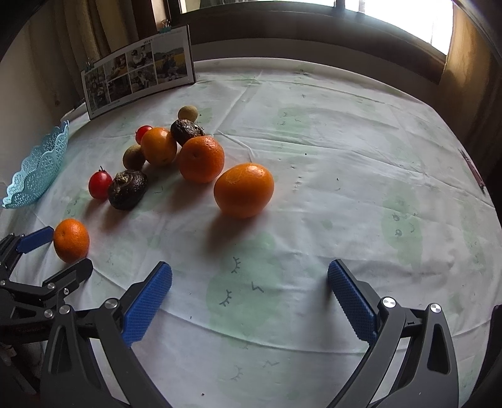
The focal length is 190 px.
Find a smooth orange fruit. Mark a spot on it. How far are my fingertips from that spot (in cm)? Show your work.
Where the fingertips would meet: at (250, 260), depth ≈ 12.9 cm
Smooth orange fruit: at (244, 189), depth ≈ 11.9 cm
Ahead = object depth - fingertip depth = 11.9 - 12.9 = -1.0 cm
Right of the fingertips ≈ -0.4 cm
Down from the fingertips ≈ -4.7 cm
Total distance = √(ahead² + right² + down²) = √((-1.0)² + (-0.4)² + (-4.7)²) = 4.8 cm
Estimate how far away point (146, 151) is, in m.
0.161
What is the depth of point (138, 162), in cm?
17.4
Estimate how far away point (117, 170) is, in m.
0.187
